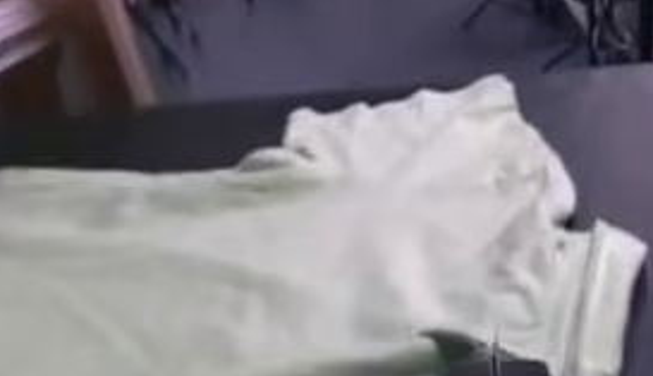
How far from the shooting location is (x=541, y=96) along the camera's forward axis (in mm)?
557

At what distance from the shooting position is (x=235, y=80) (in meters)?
3.350

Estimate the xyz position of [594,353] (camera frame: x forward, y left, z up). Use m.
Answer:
(0.301, -0.107, -0.066)

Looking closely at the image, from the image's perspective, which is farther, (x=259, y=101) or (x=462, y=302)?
(x=259, y=101)

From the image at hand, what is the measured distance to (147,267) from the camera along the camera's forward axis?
1.435 ft

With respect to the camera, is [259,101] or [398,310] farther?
[259,101]

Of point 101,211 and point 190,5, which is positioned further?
point 190,5

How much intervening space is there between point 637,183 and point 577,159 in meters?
0.048

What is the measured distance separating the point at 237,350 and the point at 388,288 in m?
0.072

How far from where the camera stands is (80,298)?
42.6cm

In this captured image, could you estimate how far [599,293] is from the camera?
0.327 meters

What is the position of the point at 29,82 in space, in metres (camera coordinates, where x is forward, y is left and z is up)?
(1.307, 0.452, 0.163)

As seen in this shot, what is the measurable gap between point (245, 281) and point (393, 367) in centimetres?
11.8

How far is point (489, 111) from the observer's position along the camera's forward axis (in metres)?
0.537

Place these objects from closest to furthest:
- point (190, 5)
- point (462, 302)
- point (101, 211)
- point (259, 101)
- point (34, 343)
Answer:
point (462, 302), point (34, 343), point (101, 211), point (259, 101), point (190, 5)

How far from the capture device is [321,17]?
4023 millimetres

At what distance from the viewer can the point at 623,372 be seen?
30.4cm

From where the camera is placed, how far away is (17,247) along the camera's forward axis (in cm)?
49.0

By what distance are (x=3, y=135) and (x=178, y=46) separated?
10.962ft

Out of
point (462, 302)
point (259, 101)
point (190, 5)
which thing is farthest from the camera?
point (190, 5)

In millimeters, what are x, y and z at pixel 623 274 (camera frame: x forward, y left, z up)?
(336, -132, -39)

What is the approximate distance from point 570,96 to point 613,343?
280mm

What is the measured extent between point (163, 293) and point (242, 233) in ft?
0.191
